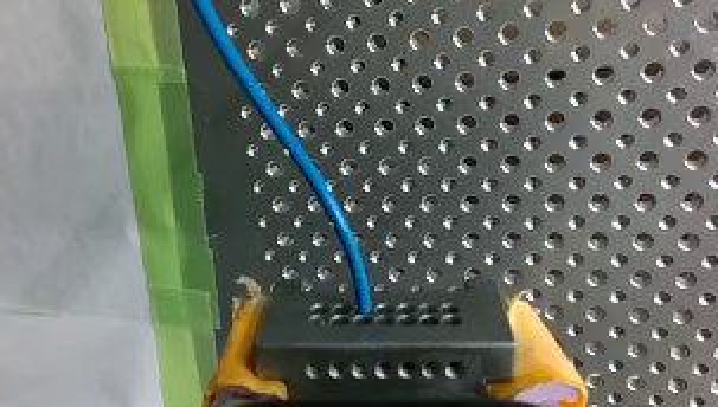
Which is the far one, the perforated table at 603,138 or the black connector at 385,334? The perforated table.
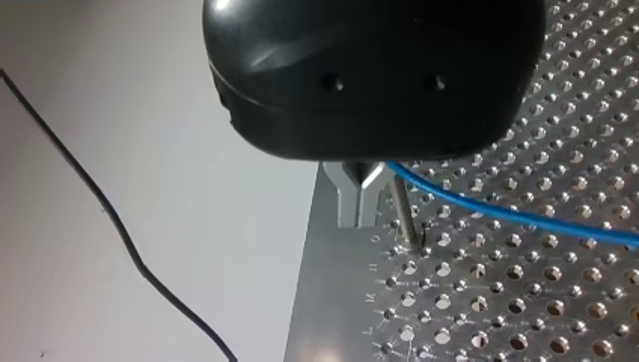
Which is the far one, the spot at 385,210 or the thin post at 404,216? The spot at 385,210.
